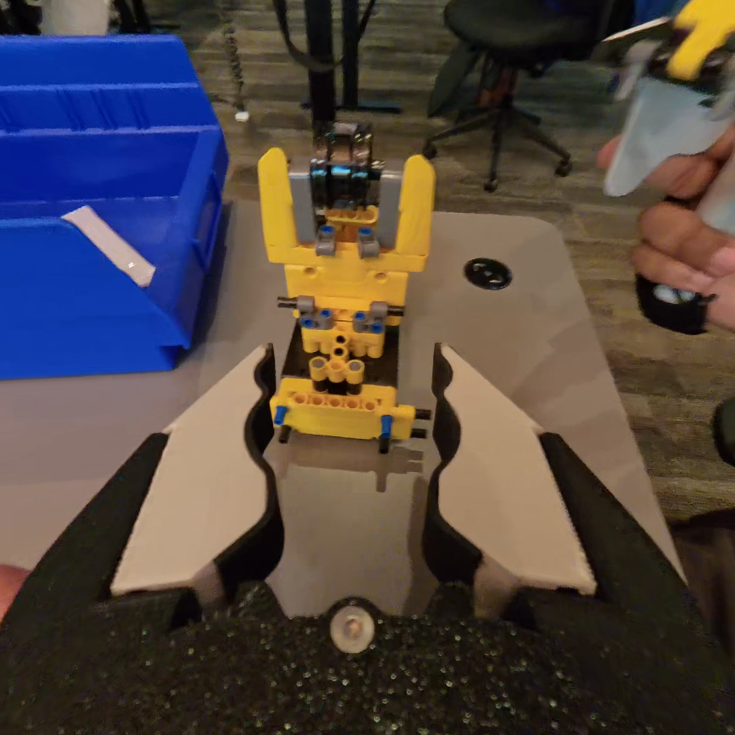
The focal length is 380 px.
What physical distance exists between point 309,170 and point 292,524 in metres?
0.143

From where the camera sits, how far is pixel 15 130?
0.912ft

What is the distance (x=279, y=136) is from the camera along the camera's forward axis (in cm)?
195.6

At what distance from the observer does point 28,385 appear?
208 millimetres

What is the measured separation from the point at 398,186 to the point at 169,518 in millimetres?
123

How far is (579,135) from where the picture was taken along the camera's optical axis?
83.34 inches

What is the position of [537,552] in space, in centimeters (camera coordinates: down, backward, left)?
(3.2, -6.6, -2.9)

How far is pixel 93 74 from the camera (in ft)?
0.863

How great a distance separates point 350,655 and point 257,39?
378.0cm

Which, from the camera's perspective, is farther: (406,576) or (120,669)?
(406,576)

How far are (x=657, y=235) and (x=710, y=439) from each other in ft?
3.709

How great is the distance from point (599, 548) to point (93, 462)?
0.696 ft

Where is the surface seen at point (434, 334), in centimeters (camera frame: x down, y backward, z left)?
(-2.0, -24.3, -4.1)

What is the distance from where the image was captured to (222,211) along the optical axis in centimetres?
31.9

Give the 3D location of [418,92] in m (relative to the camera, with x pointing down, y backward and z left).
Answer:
(-1.655, -2.418, -0.300)

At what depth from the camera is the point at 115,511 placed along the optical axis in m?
0.069

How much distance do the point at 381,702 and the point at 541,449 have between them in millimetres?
62

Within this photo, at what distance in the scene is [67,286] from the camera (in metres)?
0.154

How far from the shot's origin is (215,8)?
319.5 centimetres

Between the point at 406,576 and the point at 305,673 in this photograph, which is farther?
the point at 406,576
